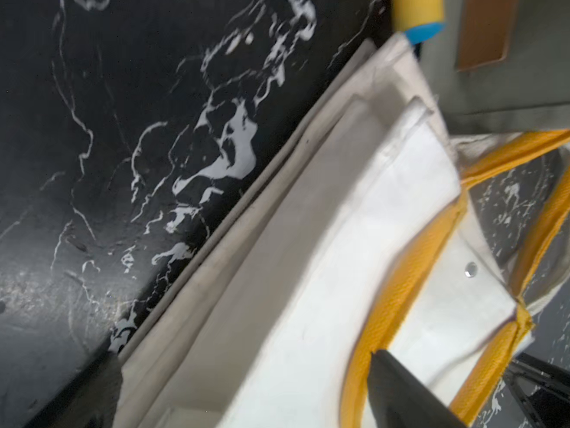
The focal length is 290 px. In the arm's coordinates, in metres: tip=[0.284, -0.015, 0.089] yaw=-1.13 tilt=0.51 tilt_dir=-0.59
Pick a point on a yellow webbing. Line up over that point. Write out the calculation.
Yellow webbing: at (531, 145)
Going straight down, the gripper lands at: (188, 269)
Error right in the picture ~ 0.226 m
Error up in the picture ~ 0.062 m
Picture right, in the arm's axes = (cos(yaw), sin(yaw)) = (cos(-1.13), sin(-1.13)) = (0.427, -0.904)
Picture up, in the arm's axes = (-sin(yaw), cos(yaw)) = (0.904, 0.427)
Move = error right * picture right + error up * picture up = 0.226 * (0.427, -0.904) + 0.062 * (0.904, 0.427) = (0.153, -0.178) m
New position = tip + move = (0.284, -0.015) + (0.153, -0.178) = (0.437, -0.193) m
Length of the move = sqrt(0.153**2 + (-0.178)**2) = 0.235 m
Lined up to begin with (within 0.02 m)? 0.235 >= 0.02, so no
